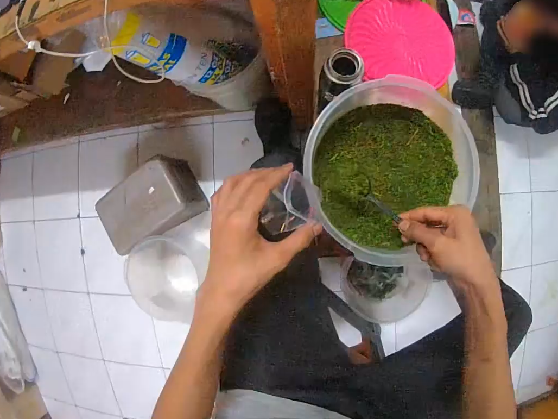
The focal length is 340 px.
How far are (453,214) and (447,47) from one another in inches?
19.37

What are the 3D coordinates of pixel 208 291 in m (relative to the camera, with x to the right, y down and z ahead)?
(-0.074, 0.083, 0.333)

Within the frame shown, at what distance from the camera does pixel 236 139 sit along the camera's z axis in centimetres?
110.7

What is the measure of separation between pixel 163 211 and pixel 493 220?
3.755 ft

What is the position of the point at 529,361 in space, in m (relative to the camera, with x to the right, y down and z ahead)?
(0.940, 0.610, 0.926)

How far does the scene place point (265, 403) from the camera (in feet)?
1.369

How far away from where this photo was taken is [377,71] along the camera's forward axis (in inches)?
24.56

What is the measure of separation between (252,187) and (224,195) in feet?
0.117

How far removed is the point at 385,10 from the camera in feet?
1.956

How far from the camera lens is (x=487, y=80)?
97.9 centimetres

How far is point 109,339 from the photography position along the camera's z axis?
3.745 feet

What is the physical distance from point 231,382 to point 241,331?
8.0 cm

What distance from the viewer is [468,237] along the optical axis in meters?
0.328

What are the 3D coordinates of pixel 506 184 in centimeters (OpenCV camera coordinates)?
(85.6, -9.5, 105.8)

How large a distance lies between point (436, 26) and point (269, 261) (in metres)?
0.646

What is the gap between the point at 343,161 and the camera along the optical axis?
513 mm

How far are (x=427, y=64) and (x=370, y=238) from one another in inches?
16.82

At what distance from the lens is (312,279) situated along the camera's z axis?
521mm
